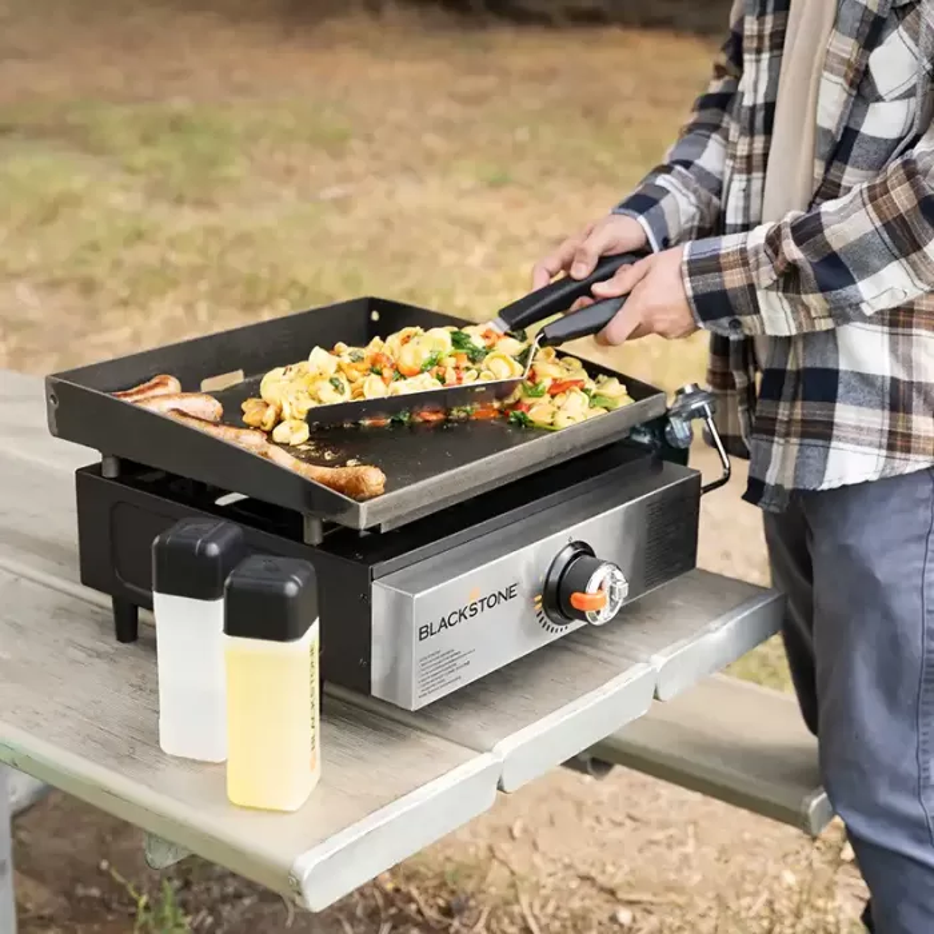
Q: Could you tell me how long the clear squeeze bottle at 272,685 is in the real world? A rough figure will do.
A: 0.2 m
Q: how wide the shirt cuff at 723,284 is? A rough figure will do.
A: 0.1 m
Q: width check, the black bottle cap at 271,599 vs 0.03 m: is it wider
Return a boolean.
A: True
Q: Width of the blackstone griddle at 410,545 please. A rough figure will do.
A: 0.4 m
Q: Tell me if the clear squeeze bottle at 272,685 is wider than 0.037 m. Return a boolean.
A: True
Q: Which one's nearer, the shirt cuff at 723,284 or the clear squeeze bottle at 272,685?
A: The clear squeeze bottle
